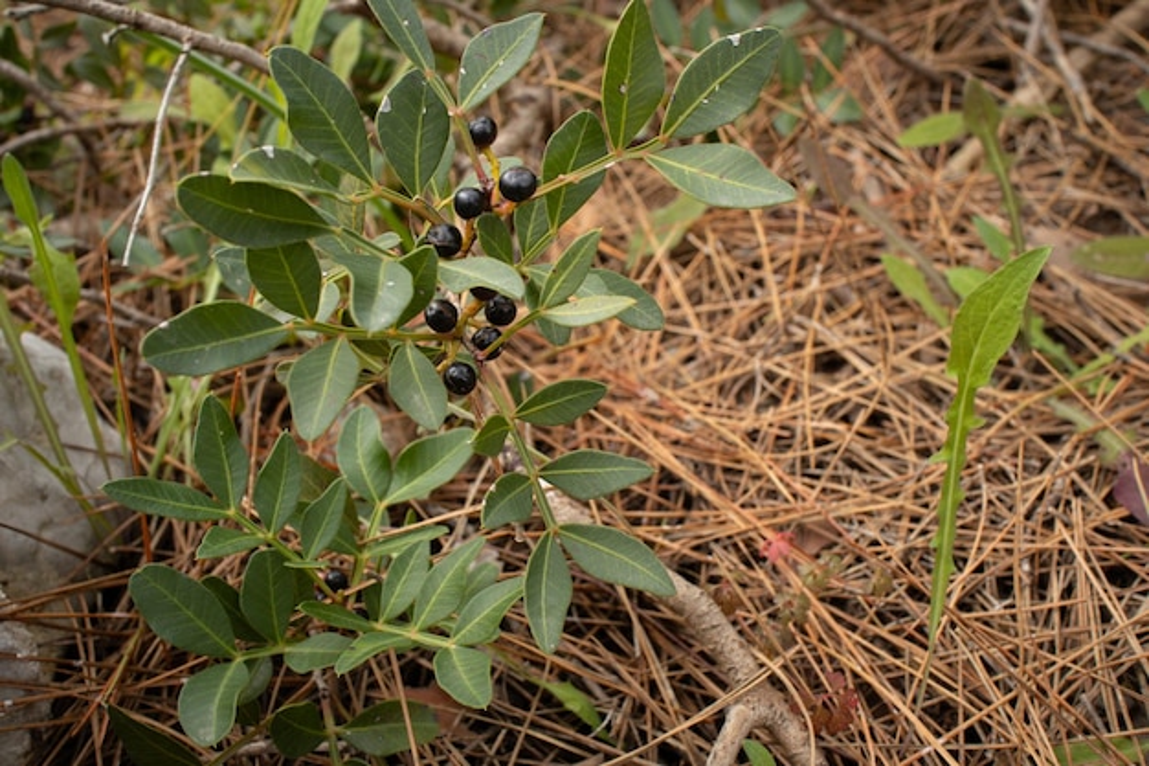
Q: the cluster of black berries, width
Answer in millimetres.
A: 20 millimeters
Q: Please, the length of the green leaf at (x=973, y=373)? Answer in millimetres.
A: 85 millimeters
Q: What depth does the camera see the thin white stick at? Answer in millimetres.
A: 317 millimeters
Q: Give the depth of the green leaf at (x=973, y=373) relative to the camera. Answer in millimetres.
A: 304 millimeters
Q: Please report the distance between the lens and the cluster of black berries. Answer in millimetres.
A: 268 millimeters
Q: How long is the cluster of black berries from one end to the other? Answer in millimetres.
A: 53 millimeters
